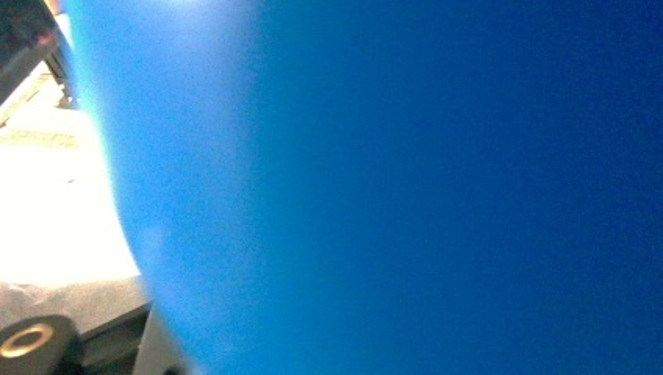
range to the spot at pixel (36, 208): 0.985 meters.
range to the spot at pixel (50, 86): 1.363 meters.
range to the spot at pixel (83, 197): 1.037 meters.
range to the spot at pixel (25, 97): 1.303 meters.
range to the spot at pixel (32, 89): 1.339 meters.
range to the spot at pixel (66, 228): 0.951 meters.
